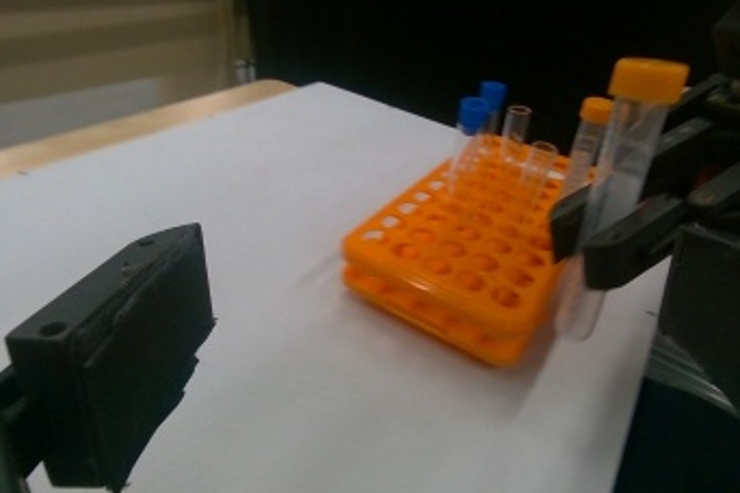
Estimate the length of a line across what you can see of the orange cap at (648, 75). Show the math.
Actual size ≈ 1.3 cm
Edge pixels: (645, 99), (651, 59)
Apparent size = √((651 - 645)² + (99 - 59)²) = 40 px
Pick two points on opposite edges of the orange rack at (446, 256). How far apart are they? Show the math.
Actual size ≈ 11.9 cm
Edge pixels: (399, 197), (554, 274)
Apparent size = √((554 - 399)² + (274 - 197)²) = 173 px
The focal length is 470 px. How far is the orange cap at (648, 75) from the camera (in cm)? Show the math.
Distance from the camera = focal length · actual size / apparent size = 470 · 1.3 / 40 = 15.3 cm
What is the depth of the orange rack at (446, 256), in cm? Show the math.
Distance from the camera = focal length · actual size / apparent size = 470 · 11.9 / 173 = 32.3 cm
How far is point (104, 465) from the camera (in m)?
0.063
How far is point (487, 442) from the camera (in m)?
0.246
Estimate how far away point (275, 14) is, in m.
1.431
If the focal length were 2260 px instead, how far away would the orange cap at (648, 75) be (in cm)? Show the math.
Distance from the camera = focal length · actual size / apparent size = 2260 · 1.3 / 40 = 73.5 cm
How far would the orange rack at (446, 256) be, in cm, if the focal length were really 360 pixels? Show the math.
Distance from the camera = focal length · actual size / apparent size = 360 · 11.9 / 173 = 24.8 cm
